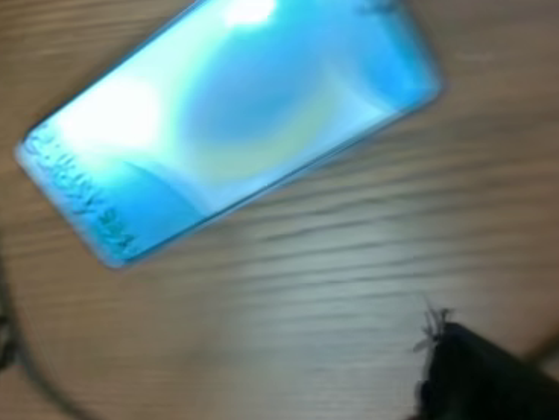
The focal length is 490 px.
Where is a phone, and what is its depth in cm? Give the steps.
Location: (287, 66)
Edge pixels: (174, 18), (269, 189)
Apparent size = √((269 − 174)² + (189 − 18)²) = 196 px
Physical size ≈ 7.6 cm
Depth = focal length × physical size / apparent size = 490 × 7.6 / 196 = 19.0 cm
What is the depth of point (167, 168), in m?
0.202
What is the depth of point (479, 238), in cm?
19.8
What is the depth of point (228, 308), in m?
0.233
